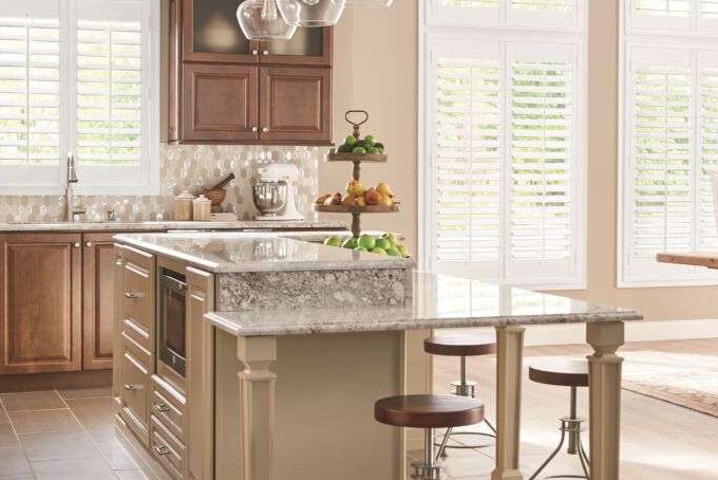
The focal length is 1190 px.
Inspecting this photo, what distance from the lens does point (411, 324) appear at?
3.31 m

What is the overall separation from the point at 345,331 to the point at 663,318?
5513mm

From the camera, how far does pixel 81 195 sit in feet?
23.3

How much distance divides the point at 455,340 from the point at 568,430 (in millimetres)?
746

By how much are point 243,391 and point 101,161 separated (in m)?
4.12

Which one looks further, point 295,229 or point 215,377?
point 295,229

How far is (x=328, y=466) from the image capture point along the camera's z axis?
3835 mm

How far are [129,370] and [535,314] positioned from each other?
2250mm

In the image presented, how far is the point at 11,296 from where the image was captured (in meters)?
6.51

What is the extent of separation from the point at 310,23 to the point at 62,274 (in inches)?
127

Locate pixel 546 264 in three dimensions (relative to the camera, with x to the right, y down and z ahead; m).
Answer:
(1.27, 0.17, 8.01)

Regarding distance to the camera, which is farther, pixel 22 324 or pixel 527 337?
pixel 527 337

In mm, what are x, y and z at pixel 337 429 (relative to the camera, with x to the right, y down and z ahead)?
(-68, 603, 3832)

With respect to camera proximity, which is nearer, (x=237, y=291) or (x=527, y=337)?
(x=237, y=291)

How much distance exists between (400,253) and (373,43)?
12.1ft

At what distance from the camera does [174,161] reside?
725 cm

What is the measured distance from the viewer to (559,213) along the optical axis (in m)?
8.03

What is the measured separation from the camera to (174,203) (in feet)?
23.8

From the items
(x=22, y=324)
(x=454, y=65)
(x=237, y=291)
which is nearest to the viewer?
(x=237, y=291)

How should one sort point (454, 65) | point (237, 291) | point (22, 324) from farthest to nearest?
point (454, 65), point (22, 324), point (237, 291)

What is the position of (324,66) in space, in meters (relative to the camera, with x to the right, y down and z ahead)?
(-0.21, -1.04, 7.12)

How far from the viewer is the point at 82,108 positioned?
7072mm

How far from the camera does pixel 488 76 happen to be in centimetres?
782
